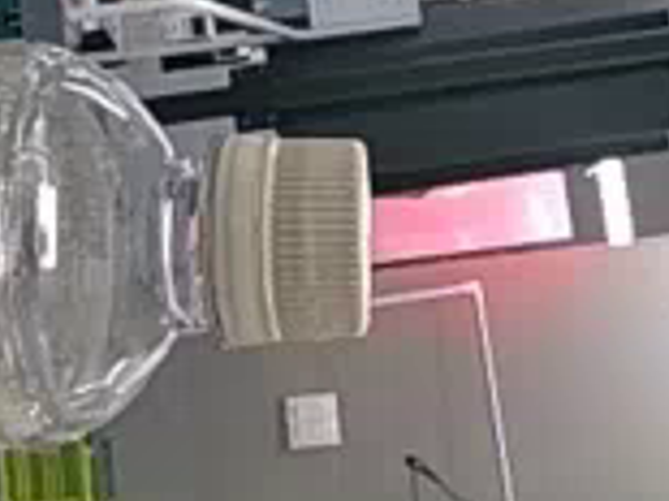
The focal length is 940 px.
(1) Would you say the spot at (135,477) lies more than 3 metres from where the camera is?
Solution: No
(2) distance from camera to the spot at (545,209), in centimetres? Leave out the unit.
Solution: 241
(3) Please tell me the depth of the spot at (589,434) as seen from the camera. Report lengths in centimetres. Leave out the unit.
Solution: 231
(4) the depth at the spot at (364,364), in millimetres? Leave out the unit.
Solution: 2308
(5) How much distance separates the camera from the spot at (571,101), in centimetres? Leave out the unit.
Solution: 166
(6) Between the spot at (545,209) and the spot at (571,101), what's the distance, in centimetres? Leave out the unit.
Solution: 77
